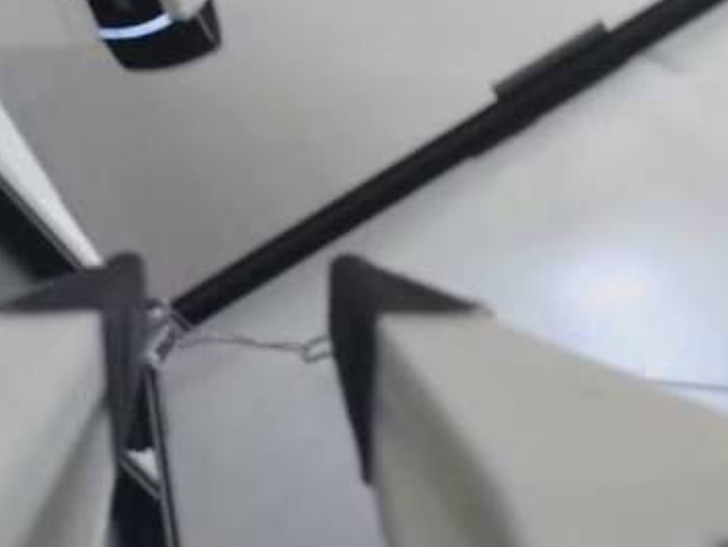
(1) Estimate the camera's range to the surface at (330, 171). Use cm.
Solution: 82.1
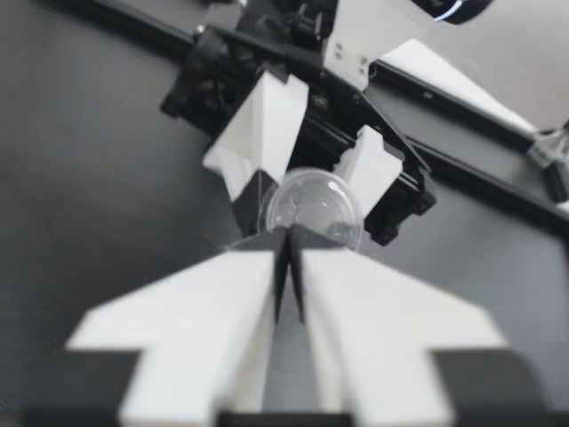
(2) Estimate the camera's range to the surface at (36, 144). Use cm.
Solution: 41.3
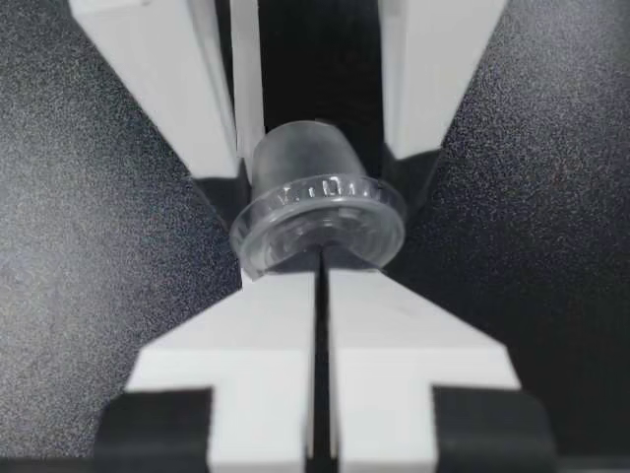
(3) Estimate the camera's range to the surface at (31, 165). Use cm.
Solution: 19.2
